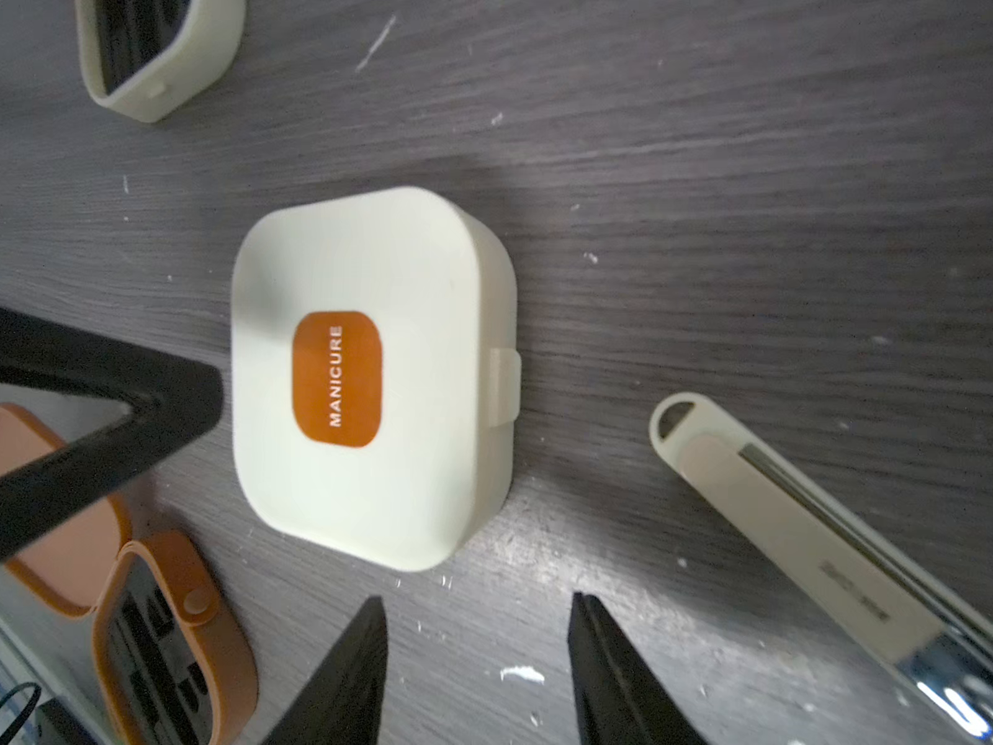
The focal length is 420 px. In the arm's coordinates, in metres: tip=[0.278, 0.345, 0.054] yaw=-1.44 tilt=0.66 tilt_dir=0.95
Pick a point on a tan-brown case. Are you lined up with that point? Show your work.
Tan-brown case: pixel (159, 620)
Spot straight below the gripper: (564, 541)
Gap right in the image ~ -0.215 m
Gap up in the image ~ -0.075 m
Image right, in the arm's axes = (cos(yaw), sin(yaw)) = (cos(-1.44), sin(-1.44)) = (0.130, -0.991)
Image up, in the arm's axes = (-sin(yaw), cos(yaw)) = (0.991, 0.130)
Move = gap right * image right + gap up * image up = -0.215 * (0.130, -0.991) + (-0.075) * (0.991, 0.130) = (-0.102, 0.203) m
Goal = tip + move = (0.278, 0.345) + (-0.102, 0.203) = (0.176, 0.548) m
Distance to move = sqrt((-0.102)**2 + 0.203**2) = 0.227 m
Lined up (within 0.02 m)? 0.227 >= 0.02, so no
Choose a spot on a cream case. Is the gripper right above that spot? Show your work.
Cream case: pixel (366, 373)
Spot straight below the gripper: (564, 541)
Gap right in the image ~ -0.046 m
Gap up in the image ~ 0.050 m
Image right, in the arm's axes = (cos(yaw), sin(yaw)) = (cos(-1.44), sin(-1.44)) = (0.130, -0.991)
Image up, in the arm's axes = (-sin(yaw), cos(yaw)) = (0.991, 0.130)
Move = gap right * image right + gap up * image up = -0.046 * (0.130, -0.991) + 0.050 * (0.991, 0.130) = (0.044, 0.052) m
Goal = tip + move = (0.278, 0.345) + (0.044, 0.052) = (0.322, 0.397) m
Distance to move = sqrt(0.044**2 + 0.052**2) = 0.068 m
Lined up (within 0.02 m)? 0.068 >= 0.02, so no
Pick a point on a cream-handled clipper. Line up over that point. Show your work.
Cream-handled clipper: pixel (849, 549)
Spot straight below the gripper: (564, 541)
Gap right in the image ~ 0.069 m
Gap up in the image ~ 0.015 m
Image right, in the arm's axes = (cos(yaw), sin(yaw)) = (cos(-1.44), sin(-1.44)) = (0.130, -0.991)
Image up, in the arm's axes = (-sin(yaw), cos(yaw)) = (0.991, 0.130)
Move = gap right * image right + gap up * image up = 0.069 * (0.130, -0.991) + 0.015 * (0.991, 0.130) = (0.024, -0.066) m
Goal = tip + move = (0.278, 0.345) + (0.024, -0.066) = (0.302, 0.279) m
Distance to move = sqrt(0.024**2 + (-0.066)**2) = 0.070 m
Lined up to begin with (within 0.02 m)? 0.070 >= 0.02, so no
